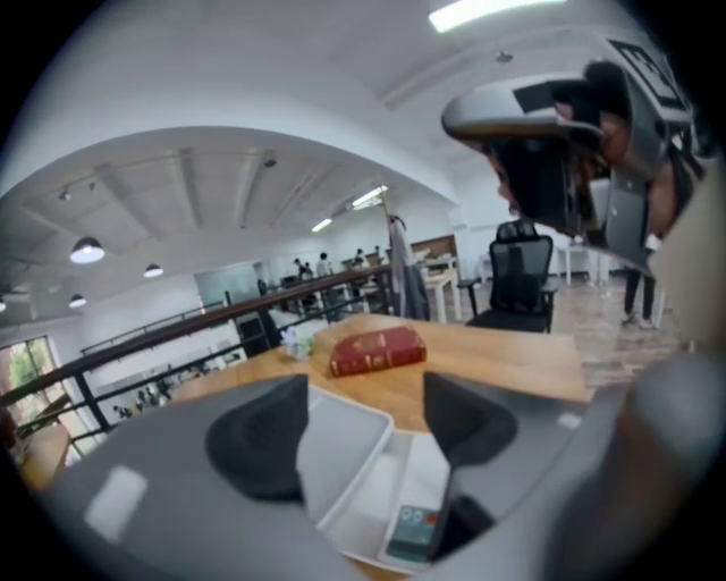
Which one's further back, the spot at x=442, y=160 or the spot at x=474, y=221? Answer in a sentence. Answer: The spot at x=474, y=221 is the farther one.
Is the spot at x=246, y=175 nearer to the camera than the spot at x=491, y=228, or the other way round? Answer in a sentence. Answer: That's the spot at x=246, y=175.
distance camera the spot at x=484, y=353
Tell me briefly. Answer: Maybe 41 cm.
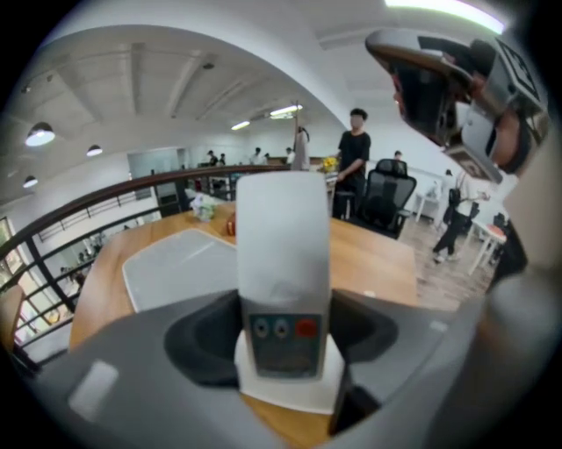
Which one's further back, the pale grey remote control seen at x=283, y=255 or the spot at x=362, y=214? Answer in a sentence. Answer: The spot at x=362, y=214 is the farther one.
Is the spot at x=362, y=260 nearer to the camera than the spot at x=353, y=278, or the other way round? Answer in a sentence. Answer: That's the spot at x=353, y=278.
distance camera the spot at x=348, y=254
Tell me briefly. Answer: Maybe 38 cm.
